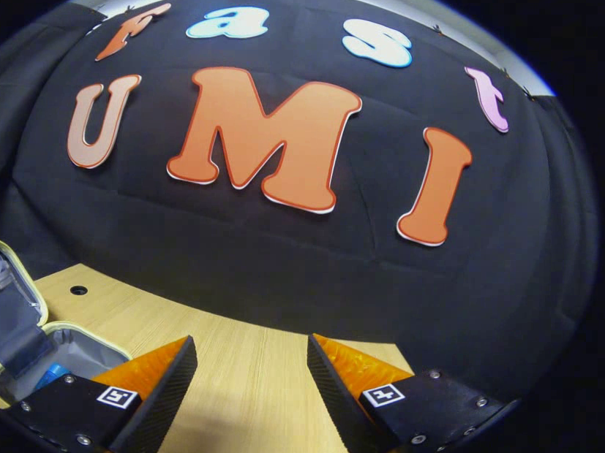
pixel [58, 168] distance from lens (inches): 15
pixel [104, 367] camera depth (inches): 9
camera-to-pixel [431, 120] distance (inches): 17
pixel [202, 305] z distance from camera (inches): 21
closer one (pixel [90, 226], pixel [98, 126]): pixel [98, 126]
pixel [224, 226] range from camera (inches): 18
